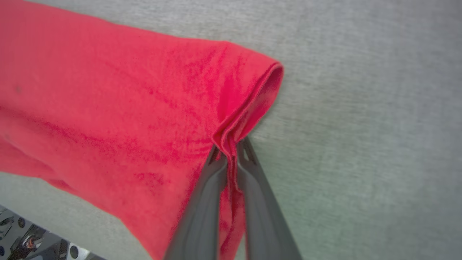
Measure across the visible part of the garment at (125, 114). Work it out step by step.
Real size ≈ 12.6 cm
Edges: (106, 211), (143, 29)
Size in the image = √((143 - 106)² + (211 - 29)²) = 186 px
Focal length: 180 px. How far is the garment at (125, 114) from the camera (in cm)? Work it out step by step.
Distance = focal length × real size / size in the image = 180 × 12.6 / 186 = 12.2 cm
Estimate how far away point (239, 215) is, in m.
0.102
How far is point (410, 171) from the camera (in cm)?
9.2
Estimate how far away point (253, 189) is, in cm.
6.8
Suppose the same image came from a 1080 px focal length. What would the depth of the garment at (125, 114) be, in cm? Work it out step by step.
Distance = focal length × real size / size in the image = 1080 × 12.6 / 186 = 73.2 cm
